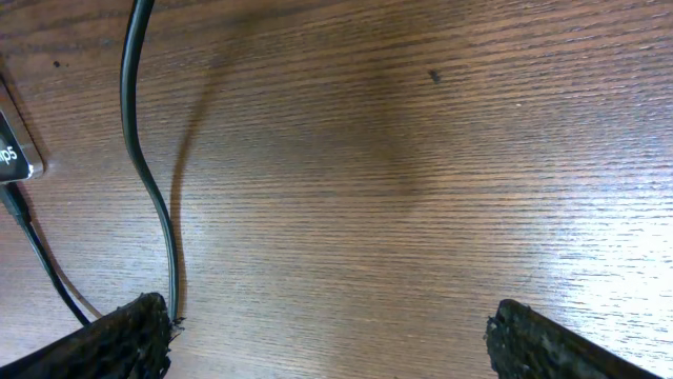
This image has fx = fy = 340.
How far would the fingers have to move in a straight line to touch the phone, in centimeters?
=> approximately 19.4 centimetres
